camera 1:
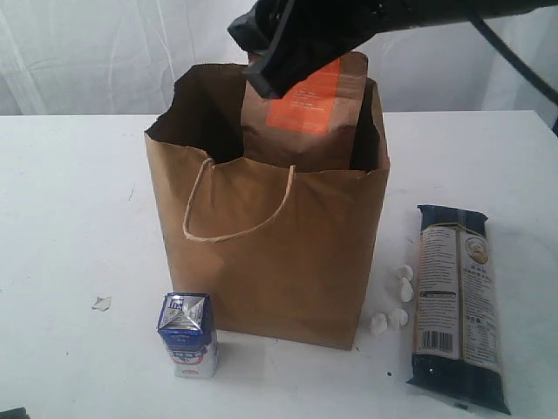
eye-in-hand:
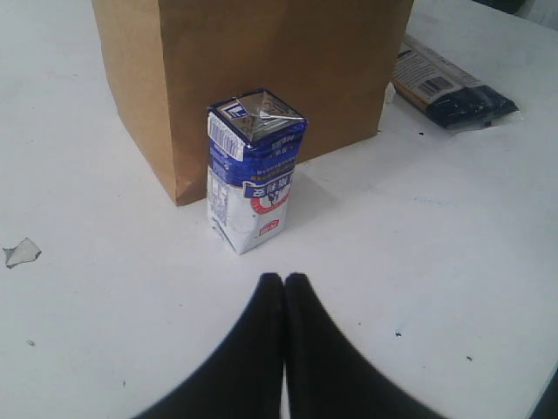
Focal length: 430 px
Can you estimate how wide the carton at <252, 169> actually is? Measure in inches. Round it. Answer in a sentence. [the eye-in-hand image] The carton at <252, 169> is roughly 2 in across.
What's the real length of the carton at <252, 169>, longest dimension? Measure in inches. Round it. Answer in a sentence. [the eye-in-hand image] Along its longest axis, the carton at <252, 169> measures 4 in.
